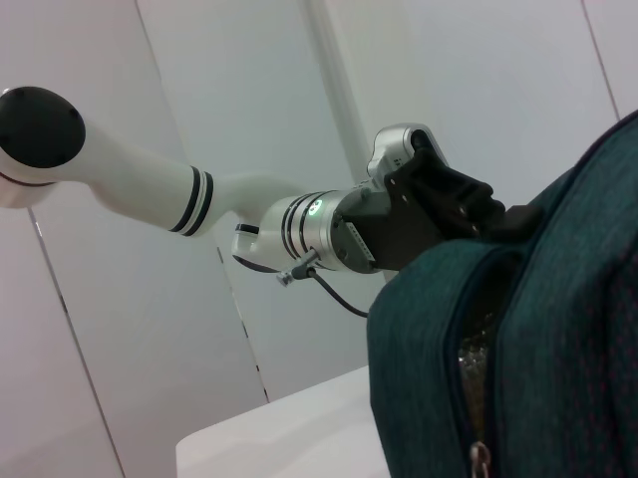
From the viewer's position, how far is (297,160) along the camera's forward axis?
4.378 feet

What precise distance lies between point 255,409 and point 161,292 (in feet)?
2.420

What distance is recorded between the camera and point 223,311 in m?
1.420

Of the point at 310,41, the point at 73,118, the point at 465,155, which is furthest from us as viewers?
the point at 310,41

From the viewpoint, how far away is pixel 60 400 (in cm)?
144.4

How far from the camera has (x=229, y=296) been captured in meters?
1.413

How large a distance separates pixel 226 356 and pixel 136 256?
315mm

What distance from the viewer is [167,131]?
1.334 meters

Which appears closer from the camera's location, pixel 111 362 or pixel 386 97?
pixel 386 97

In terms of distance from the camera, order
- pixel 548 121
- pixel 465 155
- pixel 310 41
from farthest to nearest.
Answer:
pixel 310 41 > pixel 465 155 > pixel 548 121

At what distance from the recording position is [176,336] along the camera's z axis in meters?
1.433

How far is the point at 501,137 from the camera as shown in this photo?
2.790 ft

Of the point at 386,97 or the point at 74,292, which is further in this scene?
the point at 74,292

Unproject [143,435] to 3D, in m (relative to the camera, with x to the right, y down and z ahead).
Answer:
(-0.438, 0.468, 1.462)

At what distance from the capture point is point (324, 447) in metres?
0.570

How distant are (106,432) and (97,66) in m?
0.851

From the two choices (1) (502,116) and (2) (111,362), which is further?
(2) (111,362)

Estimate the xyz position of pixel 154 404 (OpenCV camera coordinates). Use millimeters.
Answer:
(-411, 392, 1455)

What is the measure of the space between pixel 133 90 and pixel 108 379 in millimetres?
677

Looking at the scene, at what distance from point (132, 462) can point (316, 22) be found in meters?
1.106

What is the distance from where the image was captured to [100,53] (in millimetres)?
1309

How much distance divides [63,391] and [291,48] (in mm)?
957

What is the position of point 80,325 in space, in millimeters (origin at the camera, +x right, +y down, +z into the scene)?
(-576, 197, 1428)
